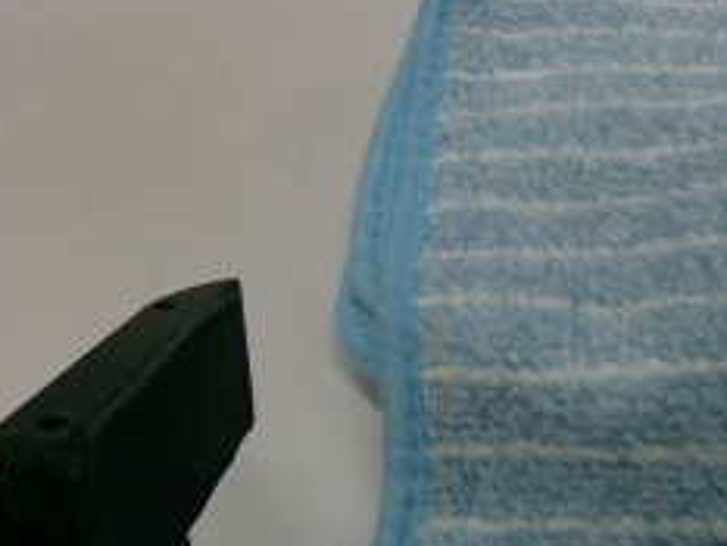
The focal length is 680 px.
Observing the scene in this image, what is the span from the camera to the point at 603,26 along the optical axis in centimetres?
16.5

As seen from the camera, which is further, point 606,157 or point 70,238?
point 70,238

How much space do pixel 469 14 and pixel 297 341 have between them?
95mm

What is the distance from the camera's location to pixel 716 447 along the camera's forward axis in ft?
0.360

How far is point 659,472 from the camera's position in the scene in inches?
4.41

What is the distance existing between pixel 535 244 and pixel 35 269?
0.454 feet

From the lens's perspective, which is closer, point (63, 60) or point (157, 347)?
point (157, 347)

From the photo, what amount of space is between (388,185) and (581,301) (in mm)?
57

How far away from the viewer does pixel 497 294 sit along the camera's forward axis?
132mm

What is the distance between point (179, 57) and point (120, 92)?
2.2 cm

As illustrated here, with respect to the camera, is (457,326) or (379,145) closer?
(457,326)

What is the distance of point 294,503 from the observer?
0.144m

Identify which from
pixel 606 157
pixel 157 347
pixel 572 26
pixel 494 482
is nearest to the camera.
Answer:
pixel 157 347

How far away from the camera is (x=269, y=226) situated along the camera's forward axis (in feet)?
0.617

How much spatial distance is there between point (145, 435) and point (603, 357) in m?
0.081

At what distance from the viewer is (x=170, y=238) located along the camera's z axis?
195 mm

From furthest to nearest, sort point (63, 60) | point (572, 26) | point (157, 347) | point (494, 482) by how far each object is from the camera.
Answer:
point (63, 60) → point (572, 26) → point (494, 482) → point (157, 347)

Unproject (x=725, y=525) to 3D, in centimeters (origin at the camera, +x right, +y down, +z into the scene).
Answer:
(6.1, 4.3, 10.7)

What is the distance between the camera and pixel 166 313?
3.46 inches

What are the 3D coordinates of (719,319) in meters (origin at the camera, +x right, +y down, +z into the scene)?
(0.066, 0.009, 0.117)

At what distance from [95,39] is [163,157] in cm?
7.6

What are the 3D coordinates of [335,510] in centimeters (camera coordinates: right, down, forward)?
(-0.5, 4.8, 14.1)

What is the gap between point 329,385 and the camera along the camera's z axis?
15.7 centimetres
